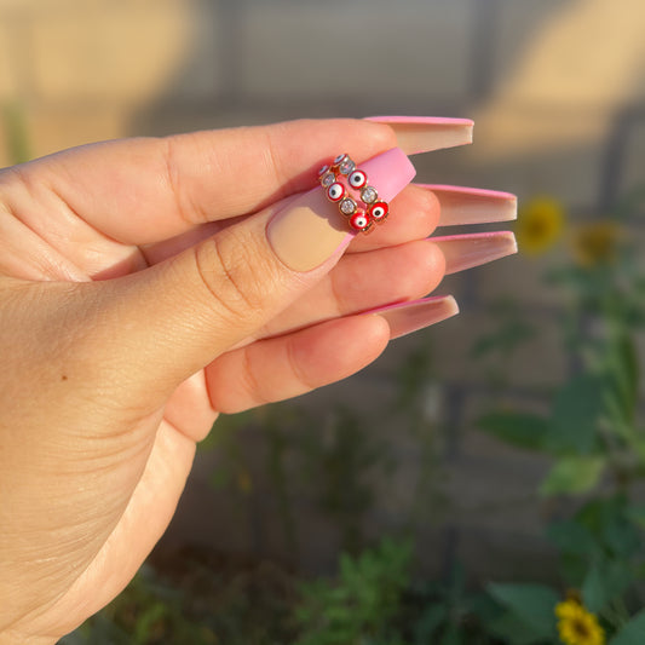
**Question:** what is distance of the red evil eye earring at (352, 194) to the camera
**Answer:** 21.7 centimeters

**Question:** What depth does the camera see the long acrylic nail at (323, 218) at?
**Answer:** 21.8 centimeters

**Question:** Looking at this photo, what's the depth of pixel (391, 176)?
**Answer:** 22.2 centimeters

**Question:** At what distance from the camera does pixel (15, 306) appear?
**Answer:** 21.2 centimeters

